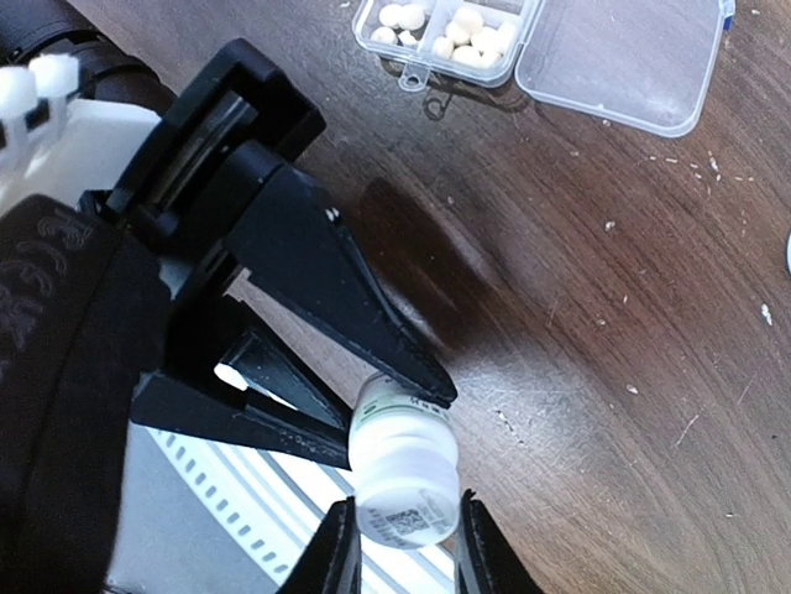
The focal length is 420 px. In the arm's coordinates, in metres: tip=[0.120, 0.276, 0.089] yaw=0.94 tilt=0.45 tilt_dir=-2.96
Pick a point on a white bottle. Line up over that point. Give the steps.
White bottle: at (402, 442)
Spot straight below the gripper: (408, 519)
Gap right in the image: about -0.003 m
Gap up in the image: about 0.019 m
Image right, in the arm's axes = (cos(yaw), sin(yaw)) = (cos(0.94), sin(0.94)) = (0.590, 0.808)
Image up, in the arm's axes = (-sin(yaw), cos(yaw)) = (-0.808, 0.590)
Move = gap right * image right + gap up * image up = -0.003 * (0.590, 0.808) + 0.019 * (-0.808, 0.590) = (-0.017, 0.009) m
Target = tip + move = (0.120, 0.276) + (-0.017, 0.009) = (0.103, 0.285) m
Distance to move = sqrt((-0.017)^2 + 0.009^2) = 0.019 m
Already lined up (within 0.02 m)? 0.019 < 0.02, so yes
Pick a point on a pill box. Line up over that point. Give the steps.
Pill box: at (630, 62)
Spot straight below the gripper: (408, 519)
Gap right in the image: about 0.067 m
Gap up in the image: about 0.136 m
Image right, in the arm's axes = (cos(yaw), sin(yaw)) = (cos(0.94), sin(0.94)) = (0.590, 0.808)
Image up, in the arm's axes = (-sin(yaw), cos(yaw)) = (-0.808, 0.590)
Move = gap right * image right + gap up * image up = 0.067 * (0.590, 0.808) + 0.136 * (-0.808, 0.590) = (-0.070, 0.134) m
Target = tip + move = (0.120, 0.276) + (-0.070, 0.134) = (0.050, 0.410) m
Distance to move = sqrt((-0.070)^2 + 0.134^2) = 0.151 m
Already lined up (within 0.02 m)? 0.151 >= 0.02, so no
